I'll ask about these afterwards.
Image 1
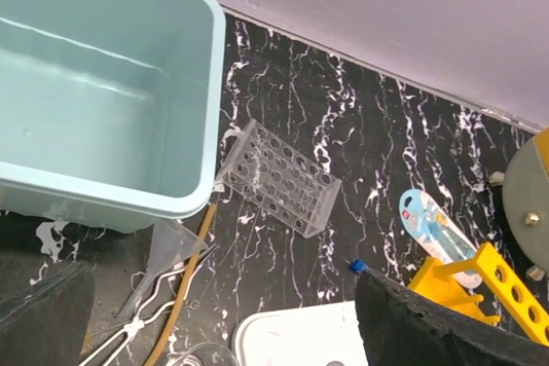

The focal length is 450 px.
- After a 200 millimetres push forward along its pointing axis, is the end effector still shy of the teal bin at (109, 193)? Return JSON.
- {"estimate": false}
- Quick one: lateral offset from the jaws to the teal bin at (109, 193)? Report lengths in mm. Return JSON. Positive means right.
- {"right_mm": -77}
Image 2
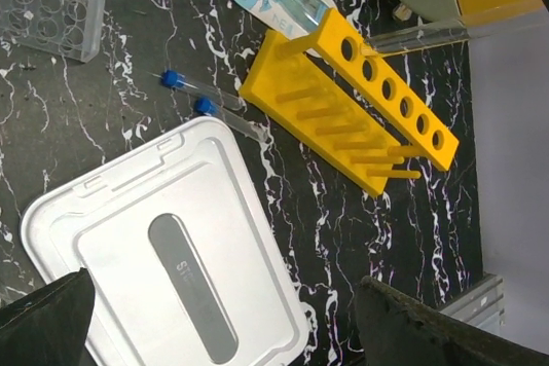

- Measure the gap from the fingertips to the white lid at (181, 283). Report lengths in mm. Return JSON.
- {"estimate_mm": 276}
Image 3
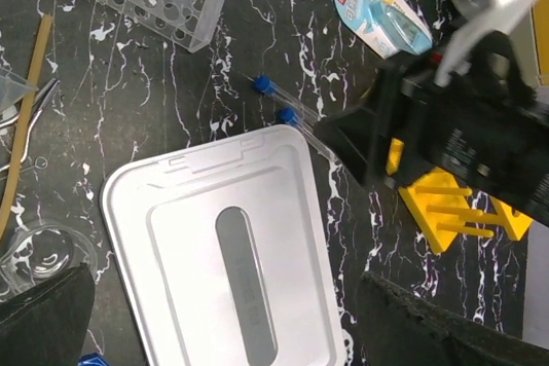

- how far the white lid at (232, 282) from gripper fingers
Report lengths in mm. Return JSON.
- {"estimate_mm": 277}
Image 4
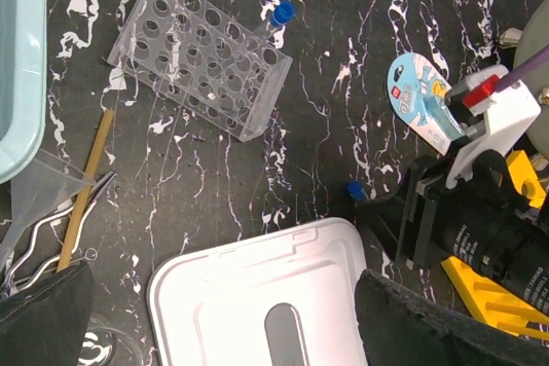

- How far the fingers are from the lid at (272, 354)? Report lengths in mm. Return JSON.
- {"estimate_mm": 262}
